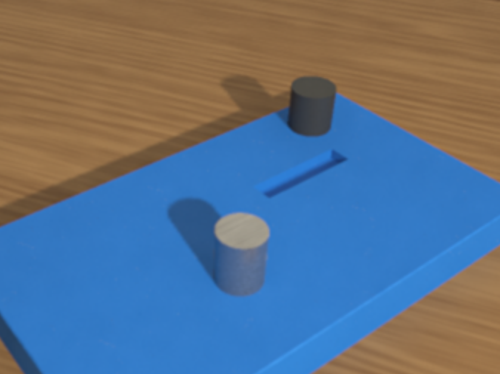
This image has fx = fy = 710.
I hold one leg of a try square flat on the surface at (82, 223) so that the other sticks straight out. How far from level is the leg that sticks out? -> 90 degrees.
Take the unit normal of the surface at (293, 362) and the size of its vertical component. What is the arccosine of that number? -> 90 degrees.
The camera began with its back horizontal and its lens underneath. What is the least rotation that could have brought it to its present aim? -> 53 degrees.
